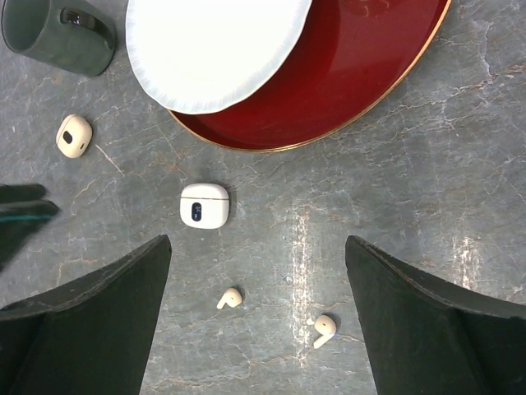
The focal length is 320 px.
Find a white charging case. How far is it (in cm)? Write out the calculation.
Position in the image: (205, 202)
Edge pixels: (204, 183), (204, 228)
Apparent size = 228 - 183 = 45 px
Physical size ≈ 4.4 cm
Distance = focal length * physical size / apparent size = 320 * 4.4 / 45 = 31.3 cm
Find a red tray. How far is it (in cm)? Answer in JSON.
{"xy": [358, 47], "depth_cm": 27.0}
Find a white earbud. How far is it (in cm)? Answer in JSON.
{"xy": [231, 298], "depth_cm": 31.0}
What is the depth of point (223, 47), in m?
0.310
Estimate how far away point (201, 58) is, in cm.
31.9
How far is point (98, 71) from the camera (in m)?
0.407
